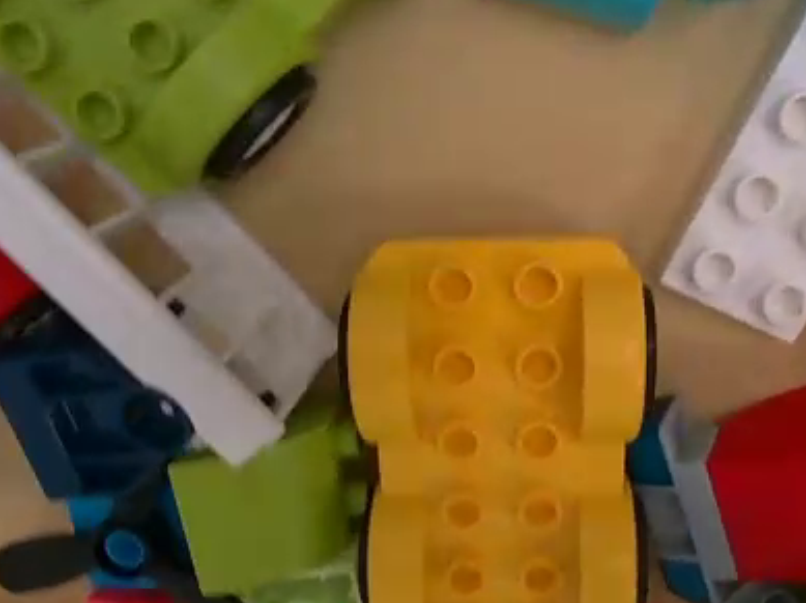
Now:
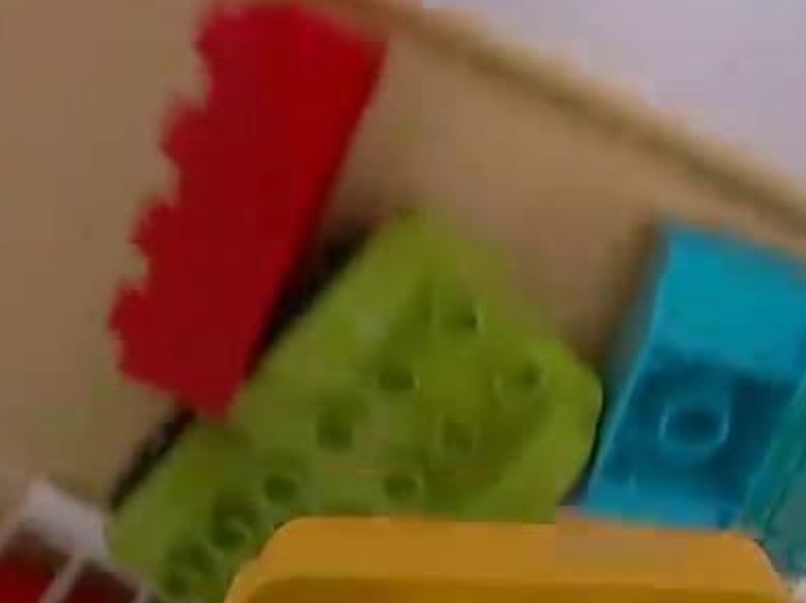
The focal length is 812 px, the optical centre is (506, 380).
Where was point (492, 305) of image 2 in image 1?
out of view
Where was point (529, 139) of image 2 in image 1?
out of view
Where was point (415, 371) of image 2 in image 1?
out of view
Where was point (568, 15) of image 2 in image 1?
out of view
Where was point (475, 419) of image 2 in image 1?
out of view
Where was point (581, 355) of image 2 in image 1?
out of view
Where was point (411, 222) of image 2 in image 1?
out of view
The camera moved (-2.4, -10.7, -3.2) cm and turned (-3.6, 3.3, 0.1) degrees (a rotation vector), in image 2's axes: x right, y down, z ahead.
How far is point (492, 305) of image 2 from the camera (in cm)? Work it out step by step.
Match in image 1: out of view, so can't triangulate
Estimated depth ≈ 14.0 cm
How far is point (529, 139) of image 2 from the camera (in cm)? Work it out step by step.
Match in image 1: out of view, so can't triangulate
Estimated depth ≈ 14.4 cm
